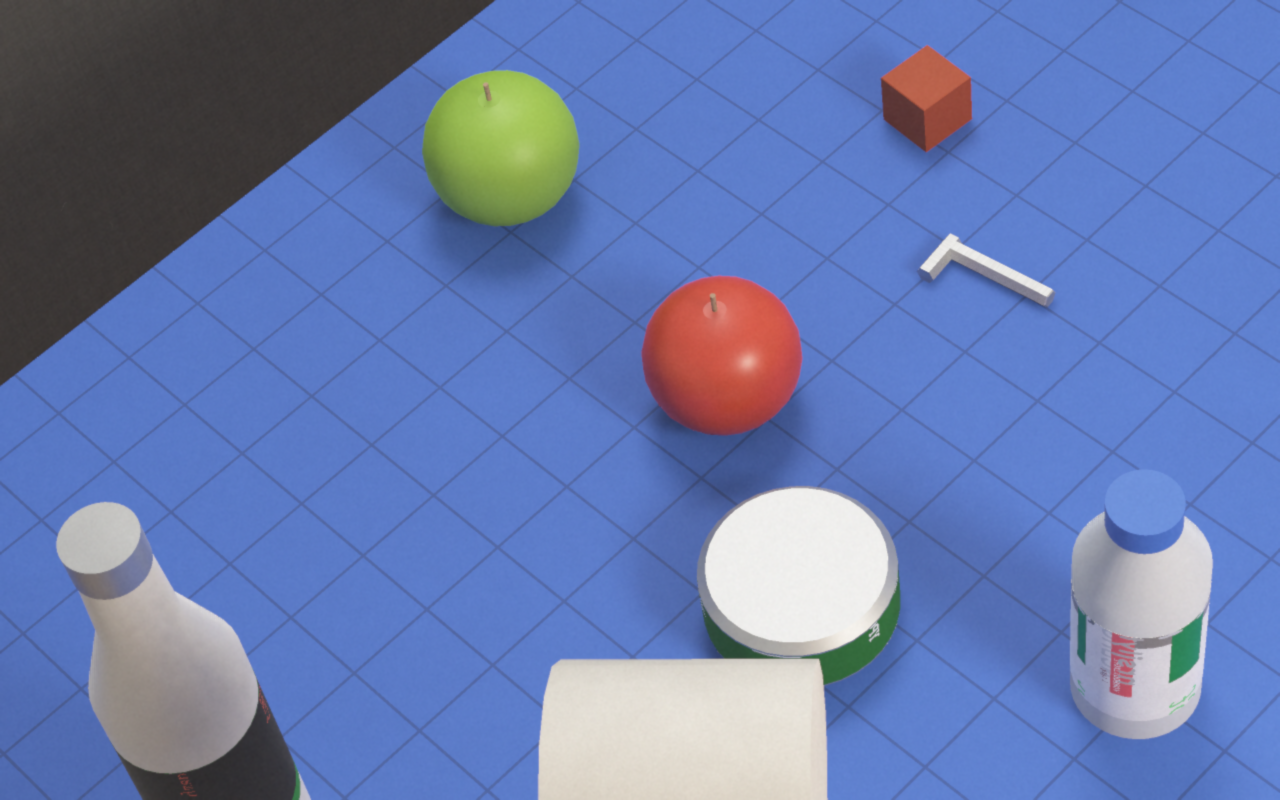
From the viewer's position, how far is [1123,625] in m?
1.055

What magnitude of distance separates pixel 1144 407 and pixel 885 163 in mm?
189

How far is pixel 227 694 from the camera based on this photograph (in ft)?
3.344

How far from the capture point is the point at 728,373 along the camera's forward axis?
1.189 m

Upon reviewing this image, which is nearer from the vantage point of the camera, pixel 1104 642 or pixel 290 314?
pixel 1104 642

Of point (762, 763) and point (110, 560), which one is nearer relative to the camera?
point (762, 763)

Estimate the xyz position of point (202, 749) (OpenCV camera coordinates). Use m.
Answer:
(-0.164, 0.131, 1.025)

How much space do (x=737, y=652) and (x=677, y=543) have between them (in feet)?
0.258

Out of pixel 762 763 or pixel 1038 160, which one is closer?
pixel 762 763

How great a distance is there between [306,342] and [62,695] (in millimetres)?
209

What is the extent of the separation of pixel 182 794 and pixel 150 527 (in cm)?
22.5

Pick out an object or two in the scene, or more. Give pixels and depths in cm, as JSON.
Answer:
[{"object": "can", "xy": [800, 581], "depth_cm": 114.5}, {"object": "hex key", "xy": [984, 268], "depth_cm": 126.8}]

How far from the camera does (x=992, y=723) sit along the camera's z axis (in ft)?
3.722

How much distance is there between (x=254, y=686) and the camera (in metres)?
1.044

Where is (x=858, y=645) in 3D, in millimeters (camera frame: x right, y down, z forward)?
(91, 102, 1136)

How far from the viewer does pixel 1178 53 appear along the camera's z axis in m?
1.343

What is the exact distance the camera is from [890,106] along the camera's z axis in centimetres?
132.5

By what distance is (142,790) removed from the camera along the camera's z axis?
105.8 centimetres
